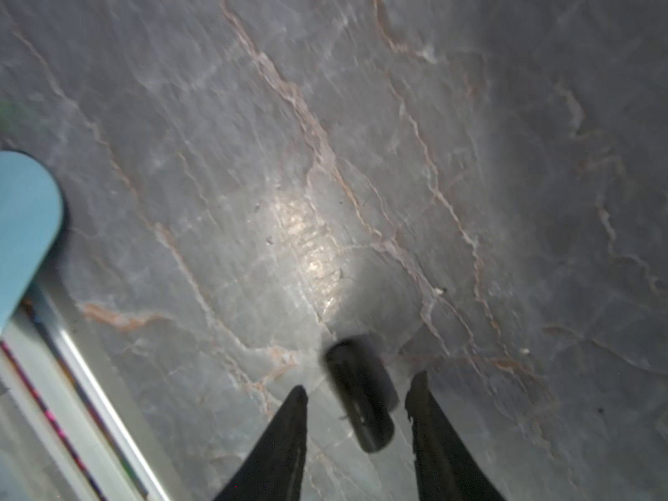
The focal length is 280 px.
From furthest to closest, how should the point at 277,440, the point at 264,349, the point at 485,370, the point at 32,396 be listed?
the point at 32,396, the point at 264,349, the point at 485,370, the point at 277,440

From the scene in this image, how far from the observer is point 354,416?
0.10m

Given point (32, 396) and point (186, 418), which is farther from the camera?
point (32, 396)

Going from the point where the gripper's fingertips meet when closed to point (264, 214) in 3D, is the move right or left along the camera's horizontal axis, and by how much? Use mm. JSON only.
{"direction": "left", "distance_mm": 32}

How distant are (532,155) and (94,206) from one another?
160 millimetres

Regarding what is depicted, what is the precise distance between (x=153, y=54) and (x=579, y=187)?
0.14 m

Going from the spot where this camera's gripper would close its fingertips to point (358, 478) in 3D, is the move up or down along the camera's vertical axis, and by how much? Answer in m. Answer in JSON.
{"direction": "down", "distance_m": 0.040}

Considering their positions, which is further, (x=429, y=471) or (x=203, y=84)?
(x=203, y=84)

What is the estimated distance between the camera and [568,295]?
0.267 ft

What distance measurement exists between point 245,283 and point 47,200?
3.42 inches

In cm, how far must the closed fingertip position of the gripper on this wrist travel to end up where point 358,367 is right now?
1.1

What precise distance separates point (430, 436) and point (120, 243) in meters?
0.13

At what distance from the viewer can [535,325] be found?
3.39 inches

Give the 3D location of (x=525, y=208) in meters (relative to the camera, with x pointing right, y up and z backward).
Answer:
(0.058, 0.012, -0.079)

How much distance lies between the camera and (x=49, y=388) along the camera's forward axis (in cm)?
15.4

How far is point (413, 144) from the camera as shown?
3.31 inches

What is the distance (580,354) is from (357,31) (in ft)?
0.39

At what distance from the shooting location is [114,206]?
0.12 m

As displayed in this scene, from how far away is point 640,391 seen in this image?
0.08 m

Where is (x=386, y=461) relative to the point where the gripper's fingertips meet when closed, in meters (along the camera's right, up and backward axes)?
(0.013, -0.031, -0.017)

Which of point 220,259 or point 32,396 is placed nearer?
point 220,259

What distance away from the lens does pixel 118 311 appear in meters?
0.13

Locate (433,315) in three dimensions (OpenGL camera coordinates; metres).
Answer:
(0.035, -0.021, -0.094)

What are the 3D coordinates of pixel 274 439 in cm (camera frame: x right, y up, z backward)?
(-1.4, -4.2, -7.0)

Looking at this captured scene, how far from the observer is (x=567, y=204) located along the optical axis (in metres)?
0.08

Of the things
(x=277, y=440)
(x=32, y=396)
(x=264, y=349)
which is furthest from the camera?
(x=32, y=396)

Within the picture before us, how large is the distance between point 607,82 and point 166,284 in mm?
160
